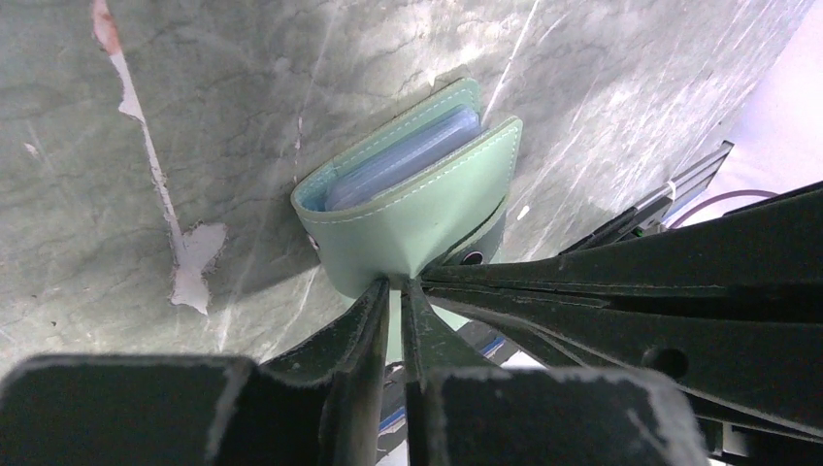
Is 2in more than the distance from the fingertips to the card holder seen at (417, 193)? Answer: Yes.
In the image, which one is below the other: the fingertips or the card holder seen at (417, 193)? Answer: The fingertips.
